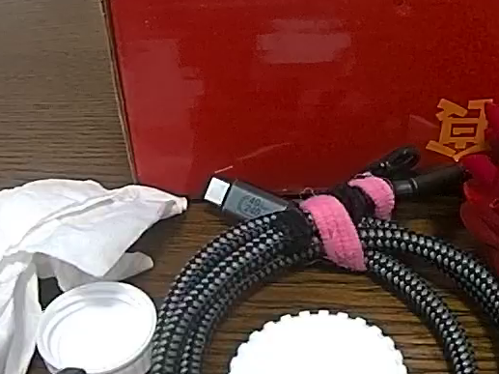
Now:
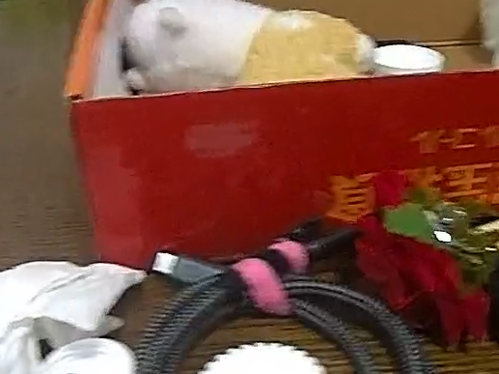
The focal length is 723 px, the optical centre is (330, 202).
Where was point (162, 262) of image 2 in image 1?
[214, 190]
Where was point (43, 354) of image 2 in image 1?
[45, 298]
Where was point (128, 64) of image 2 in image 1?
out of view
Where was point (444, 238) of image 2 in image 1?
out of view
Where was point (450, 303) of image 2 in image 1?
out of view
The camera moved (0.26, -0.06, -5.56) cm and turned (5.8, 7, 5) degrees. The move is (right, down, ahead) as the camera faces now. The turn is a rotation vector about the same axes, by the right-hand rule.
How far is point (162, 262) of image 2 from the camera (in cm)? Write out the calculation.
Match in image 1: (214, 190)
Lens distortion: small
Without the rotation = (214, 190) rotated by (-5.8, -7, -5) degrees = (123, 278)
Shift in x = 123 - 162 = -39 px
Pixels from centre = 123 - 330 = -207 px
Depth = (focal length * move right - pixels from centre * move ahead) / shift = (723 * 0.26 - (-207) * (-5.56)) / (-39) = (187.98 - 1150.92) / (-39) = -962.94 / (-39) = 24.7 cm
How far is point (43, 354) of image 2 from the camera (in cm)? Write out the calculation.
Match in image 1: (45, 298)
Lens distortion: too large to triangulate
Estimated depth: about 21.5 cm
